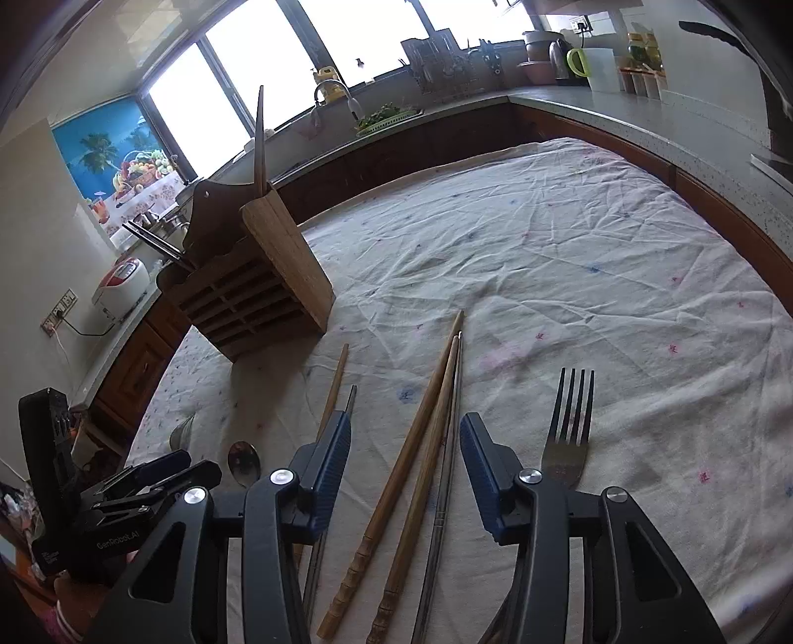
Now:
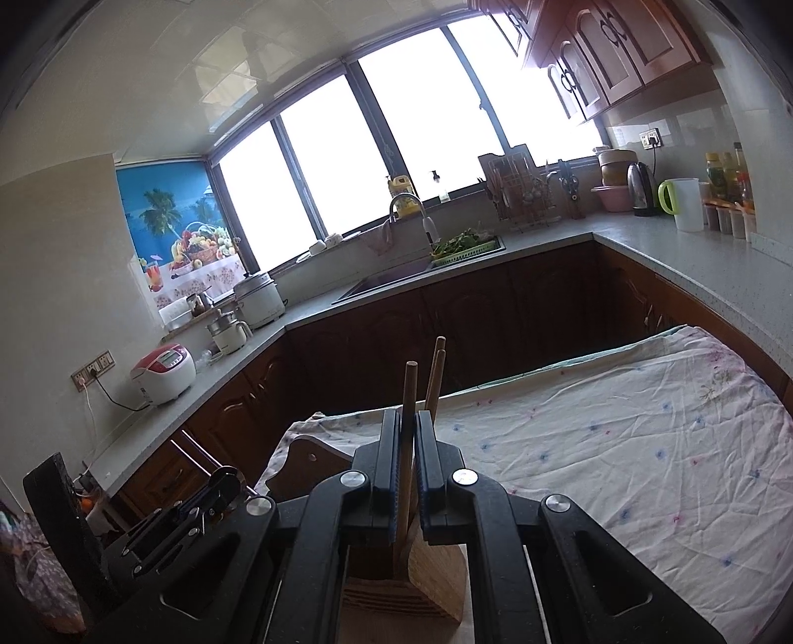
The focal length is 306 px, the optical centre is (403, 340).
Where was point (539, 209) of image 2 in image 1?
[462, 83]
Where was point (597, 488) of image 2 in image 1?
[449, 225]
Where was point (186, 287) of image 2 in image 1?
[131, 211]
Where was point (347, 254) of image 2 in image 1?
[279, 144]
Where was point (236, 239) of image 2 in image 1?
[173, 156]
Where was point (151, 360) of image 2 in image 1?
[109, 278]
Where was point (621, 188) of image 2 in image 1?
[544, 63]
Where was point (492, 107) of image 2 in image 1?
[419, 0]
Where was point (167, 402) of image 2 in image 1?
[128, 313]
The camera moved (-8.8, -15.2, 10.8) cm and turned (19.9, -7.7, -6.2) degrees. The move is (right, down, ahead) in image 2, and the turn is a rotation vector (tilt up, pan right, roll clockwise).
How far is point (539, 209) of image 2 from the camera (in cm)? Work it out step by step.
In image 1: (462, 83)
Lens distortion: too large to triangulate
Depth by eye ≈ 124.3 cm
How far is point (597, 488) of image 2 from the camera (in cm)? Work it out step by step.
In image 1: (449, 225)
Lens distortion: too large to triangulate
Depth by eye ≈ 23.3 cm
